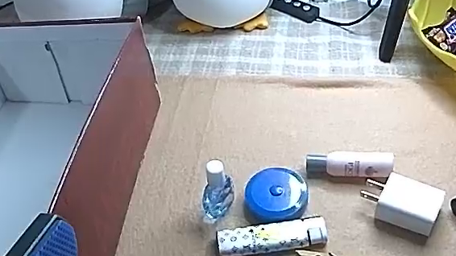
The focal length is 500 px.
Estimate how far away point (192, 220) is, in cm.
37.8
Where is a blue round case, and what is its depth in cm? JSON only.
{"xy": [274, 192], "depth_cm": 38.0}
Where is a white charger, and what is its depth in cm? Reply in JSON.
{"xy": [408, 204], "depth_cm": 35.5}
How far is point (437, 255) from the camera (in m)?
0.343
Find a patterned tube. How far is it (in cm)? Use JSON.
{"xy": [271, 236], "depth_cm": 35.4}
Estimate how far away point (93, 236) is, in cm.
31.7
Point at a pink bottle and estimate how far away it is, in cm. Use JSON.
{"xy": [350, 164], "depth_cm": 39.5}
